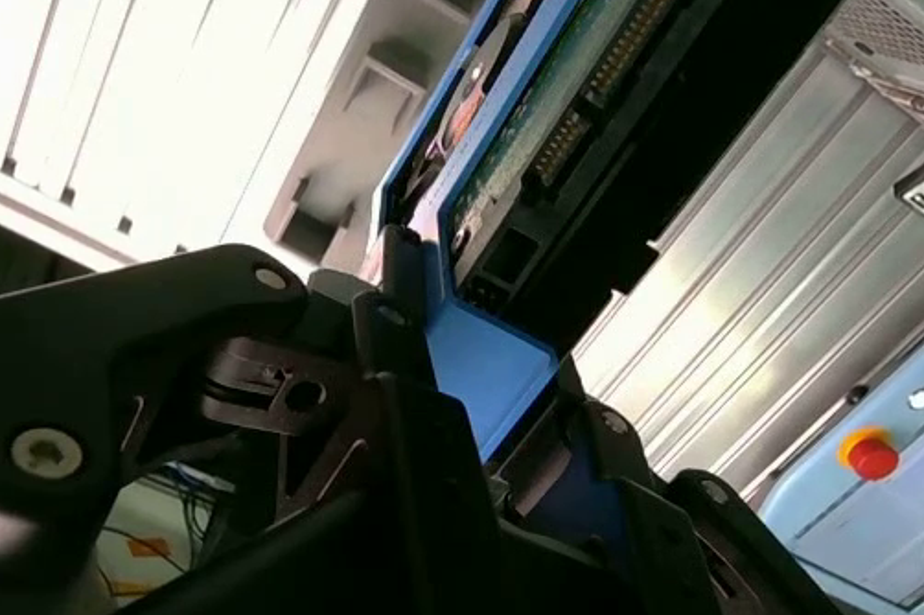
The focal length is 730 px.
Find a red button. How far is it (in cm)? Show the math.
Location: (873, 455)
Opposite edges: (858, 443), (889, 474)
Size in pixels = sqrt((889 - 858)^2 + (474 - 443)^2) = 44 px
Actual size ≈ 3.0 cm
Depth = focal length * actual size / size in pixels = 730 * 3.0 / 44 = 49.8 cm
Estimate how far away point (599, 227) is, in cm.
12.5
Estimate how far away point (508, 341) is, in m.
0.131
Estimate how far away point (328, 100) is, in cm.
43.3
